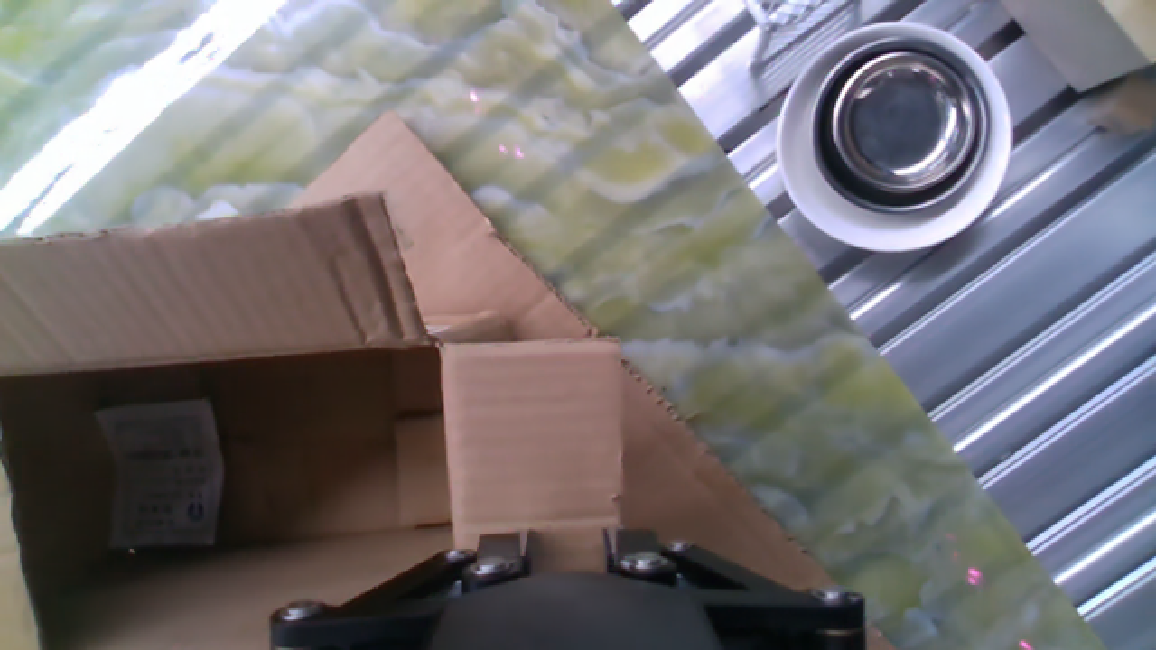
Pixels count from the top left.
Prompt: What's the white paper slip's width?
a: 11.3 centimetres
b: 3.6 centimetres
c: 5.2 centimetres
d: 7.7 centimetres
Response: c

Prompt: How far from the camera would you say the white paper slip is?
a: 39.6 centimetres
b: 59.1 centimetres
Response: a

